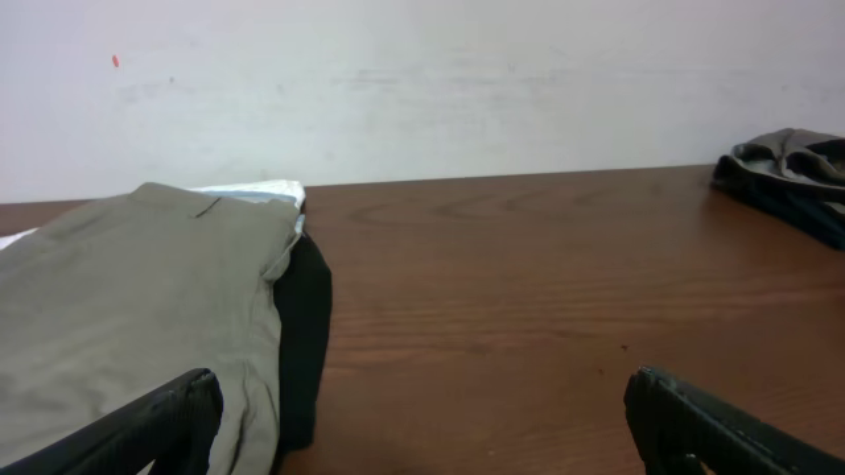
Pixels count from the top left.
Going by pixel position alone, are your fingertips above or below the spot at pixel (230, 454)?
Above
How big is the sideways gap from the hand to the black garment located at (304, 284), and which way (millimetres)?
Left by 109 millimetres
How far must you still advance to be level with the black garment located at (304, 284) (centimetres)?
25.4 centimetres
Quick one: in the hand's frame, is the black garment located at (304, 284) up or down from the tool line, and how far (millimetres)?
Down by 133 millimetres
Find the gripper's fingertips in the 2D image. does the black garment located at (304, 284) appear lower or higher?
Higher
